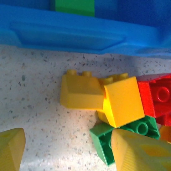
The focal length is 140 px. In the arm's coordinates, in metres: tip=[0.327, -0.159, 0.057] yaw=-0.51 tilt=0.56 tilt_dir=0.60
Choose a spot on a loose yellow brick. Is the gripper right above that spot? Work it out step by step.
Loose yellow brick: pixel (81, 93)
Going straight down, the gripper lands at: (55, 120)
Offset right in the picture ≈ 0.015 m
Offset up in the picture ≈ 0.028 m
Picture right, in the arm's axes = (cos(yaw), sin(yaw)) = (cos(-0.51), sin(-0.51)) = (0.873, -0.488)
Picture up, in the arm's axes = (-sin(yaw), cos(yaw)) = (0.488, 0.873)
Move = offset right × picture right + offset up × picture up = 0.015 × (0.873, -0.488) + 0.028 × (0.488, 0.873) = (0.027, 0.017) m
New position = tip + move = (0.327, -0.159) + (0.027, 0.017) = (0.354, -0.142) m
Distance to move = √(0.027² + 0.017²) = 0.032 m
Lined up (within 0.02 m)? 0.032 ≥ 0.02, so no
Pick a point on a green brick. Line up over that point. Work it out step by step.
Green brick: pixel (103, 140)
Going straight down, the gripper lands at: (55, 120)
Offset right in the picture ≈ 0.042 m
Offset up in the picture ≈ -0.017 m
Picture right, in the arm's axes = (cos(yaw), sin(yaw)) = (cos(-0.51), sin(-0.51)) = (0.873, -0.488)
Picture up, in the arm's axes = (-sin(yaw), cos(yaw)) = (0.488, 0.873)
Move = offset right × picture right + offset up × picture up = 0.042 × (0.873, -0.488) + (-0.017) × (0.488, 0.873) = (0.028, -0.035) m
New position = tip + move = (0.327, -0.159) + (0.028, -0.035) = (0.355, -0.194) m
Distance to move = √(0.028² + (-0.035)²) = 0.045 m
Lined up already (within 0.02 m)? 0.045 ≥ 0.02, so no
